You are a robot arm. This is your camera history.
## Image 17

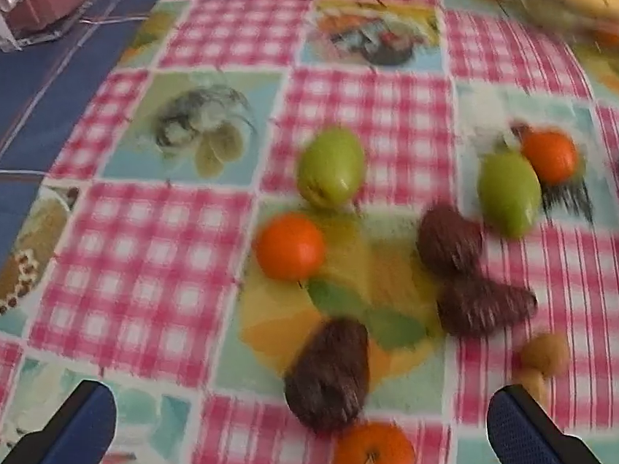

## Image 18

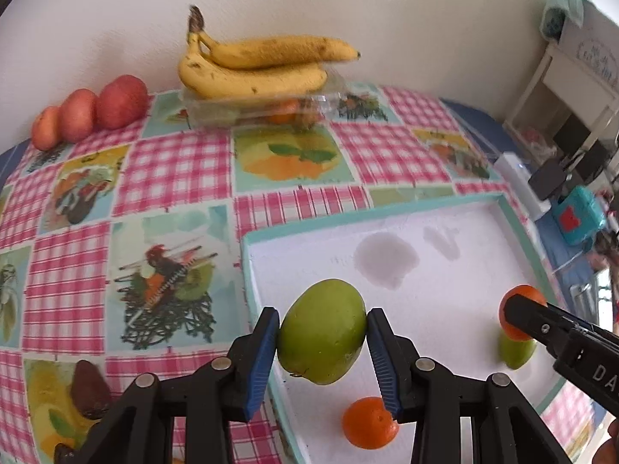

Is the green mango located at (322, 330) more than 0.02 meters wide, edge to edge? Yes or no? Yes.
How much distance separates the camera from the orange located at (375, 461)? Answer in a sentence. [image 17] The camera is separated from the orange located at (375, 461) by 0.168 meters.
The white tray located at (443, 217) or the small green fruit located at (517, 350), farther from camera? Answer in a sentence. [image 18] Looking at the white tray located at (443, 217) and the small green fruit located at (517, 350), the one further back is the white tray.
